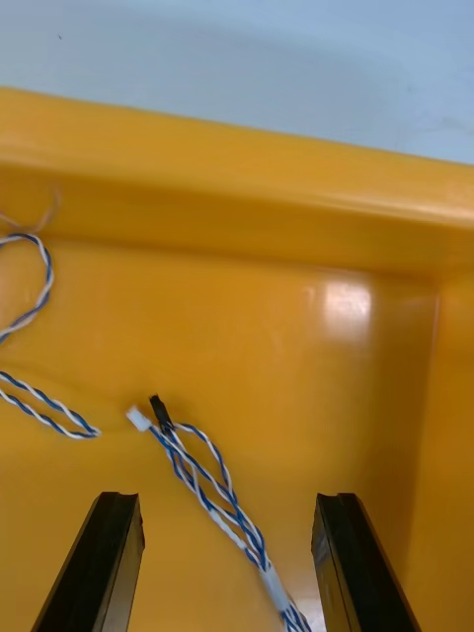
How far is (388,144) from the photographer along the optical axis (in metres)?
0.162

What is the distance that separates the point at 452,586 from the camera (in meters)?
0.141

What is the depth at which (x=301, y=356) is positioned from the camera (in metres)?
0.153

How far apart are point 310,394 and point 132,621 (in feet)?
0.357

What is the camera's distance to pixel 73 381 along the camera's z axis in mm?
139

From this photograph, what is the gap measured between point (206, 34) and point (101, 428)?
0.153m

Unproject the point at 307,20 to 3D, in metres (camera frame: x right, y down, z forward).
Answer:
(0.032, -0.118, 0.154)

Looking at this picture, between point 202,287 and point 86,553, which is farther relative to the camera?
point 202,287

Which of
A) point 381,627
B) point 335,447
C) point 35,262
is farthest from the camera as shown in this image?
point 335,447

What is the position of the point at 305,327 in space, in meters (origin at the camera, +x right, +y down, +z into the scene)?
(0.030, 0.005, 0.153)

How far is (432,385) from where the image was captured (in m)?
0.161

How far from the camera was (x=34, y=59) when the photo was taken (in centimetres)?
13.7

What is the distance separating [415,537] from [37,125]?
0.194 m

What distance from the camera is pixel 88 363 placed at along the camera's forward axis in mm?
140

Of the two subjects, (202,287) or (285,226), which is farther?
(202,287)

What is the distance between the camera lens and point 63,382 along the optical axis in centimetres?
13.9

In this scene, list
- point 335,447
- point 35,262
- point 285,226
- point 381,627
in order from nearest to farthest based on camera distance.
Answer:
1. point 381,627
2. point 285,226
3. point 35,262
4. point 335,447

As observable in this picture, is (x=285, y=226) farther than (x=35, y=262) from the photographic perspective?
No

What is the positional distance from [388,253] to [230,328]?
2.40 inches

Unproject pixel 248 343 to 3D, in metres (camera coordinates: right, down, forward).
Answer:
(0.008, 0.010, 0.150)

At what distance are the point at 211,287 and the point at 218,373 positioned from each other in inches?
1.28

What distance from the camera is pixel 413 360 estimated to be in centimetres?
16.1

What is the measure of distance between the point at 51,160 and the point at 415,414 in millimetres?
159
